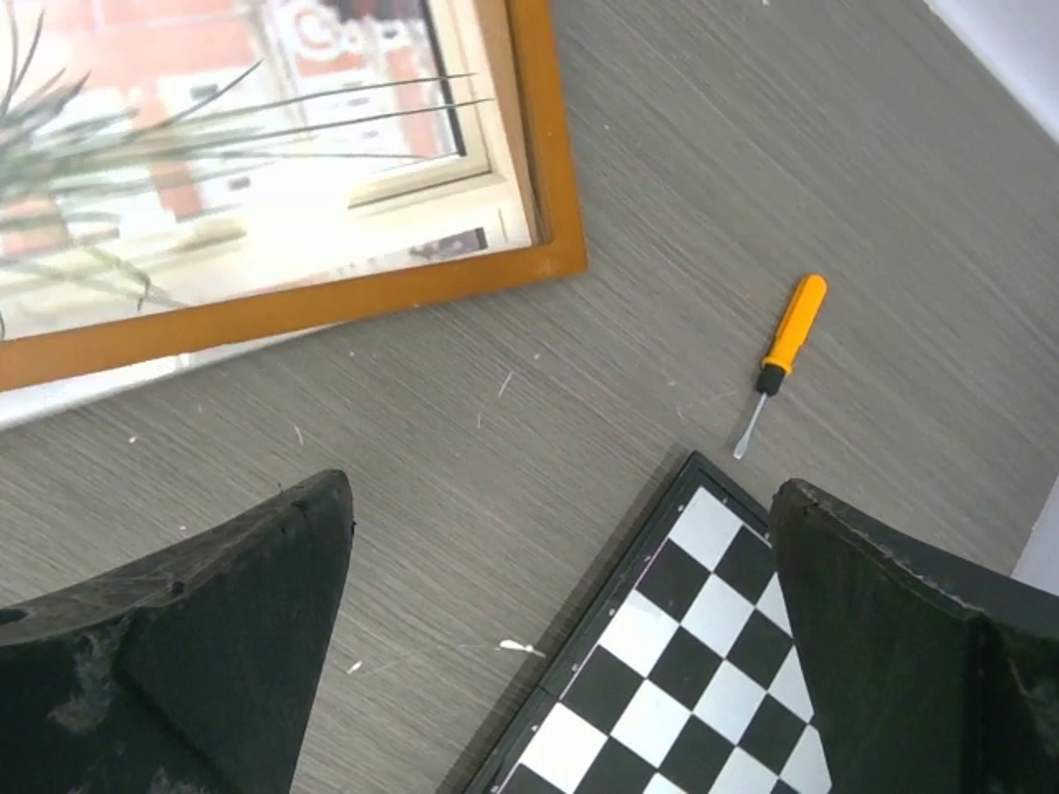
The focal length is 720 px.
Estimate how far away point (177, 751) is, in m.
0.084
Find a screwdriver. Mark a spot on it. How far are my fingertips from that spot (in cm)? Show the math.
Where the fingertips would meet: pixel (559, 493), depth ≈ 14.9 cm
Screwdriver: pixel (800, 315), depth ≈ 46.0 cm
Ahead = object depth - fingertip depth = 46.0 - 14.9 = 31.1 cm
Right of the fingertips ≈ 14.8 cm
Down from the fingertips ≈ -7.7 cm
Straight-line distance = √(ahead² + right² + down²) = √(31.1² + 14.8² + (-7.7)²) = 35.3 cm
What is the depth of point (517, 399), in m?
0.410
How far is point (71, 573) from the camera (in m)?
0.334
